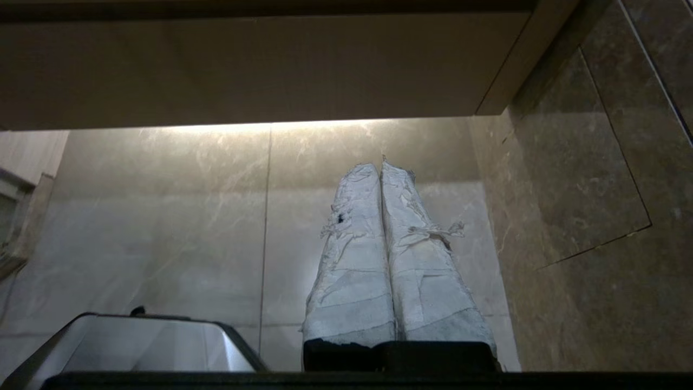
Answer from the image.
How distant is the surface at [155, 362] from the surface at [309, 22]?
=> ~57 centimeters
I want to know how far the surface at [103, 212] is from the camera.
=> ~86 centimeters
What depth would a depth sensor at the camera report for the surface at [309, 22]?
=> ~51 centimeters
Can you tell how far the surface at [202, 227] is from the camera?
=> ~84 centimeters
